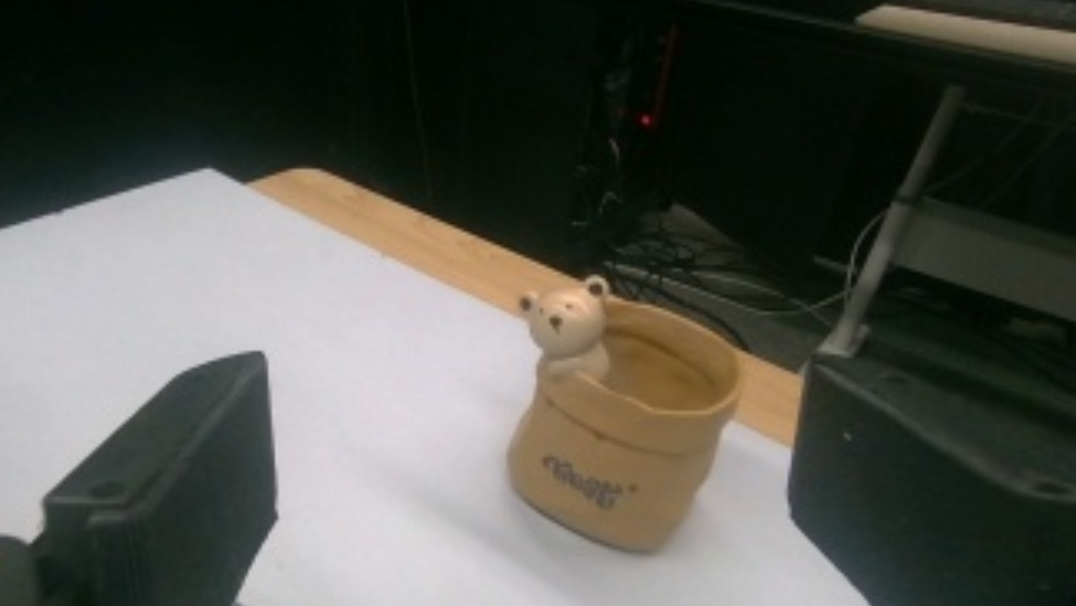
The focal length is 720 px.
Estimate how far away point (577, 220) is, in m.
1.797
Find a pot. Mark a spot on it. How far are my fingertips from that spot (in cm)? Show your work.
Where the fingertips would meet: pixel (511, 389), depth ≈ 11.2 cm
Pot: pixel (620, 432), depth ≈ 26.0 cm
Ahead = object depth - fingertip depth = 26.0 - 11.2 = 14.8 cm
Right of the fingertips ≈ 5.1 cm
Down from the fingertips ≈ 2.4 cm
Straight-line distance = √(ahead² + right² + down²) = √(14.8² + 5.1² + 2.4²) = 15.8 cm
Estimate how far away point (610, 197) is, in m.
1.916
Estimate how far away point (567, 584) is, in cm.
28.1
